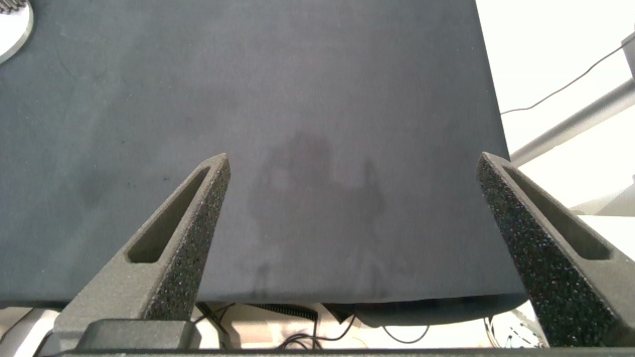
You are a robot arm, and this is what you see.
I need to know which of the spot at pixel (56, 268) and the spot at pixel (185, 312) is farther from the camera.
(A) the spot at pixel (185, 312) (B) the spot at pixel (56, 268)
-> (B) the spot at pixel (56, 268)
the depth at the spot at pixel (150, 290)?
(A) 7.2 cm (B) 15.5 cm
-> (A) 7.2 cm
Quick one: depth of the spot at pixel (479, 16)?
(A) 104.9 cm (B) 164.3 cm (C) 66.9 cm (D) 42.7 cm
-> (D) 42.7 cm
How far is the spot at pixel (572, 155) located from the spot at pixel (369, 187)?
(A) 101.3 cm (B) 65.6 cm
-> (B) 65.6 cm
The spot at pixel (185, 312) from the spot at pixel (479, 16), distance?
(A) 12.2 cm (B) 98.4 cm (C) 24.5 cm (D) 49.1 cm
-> (D) 49.1 cm
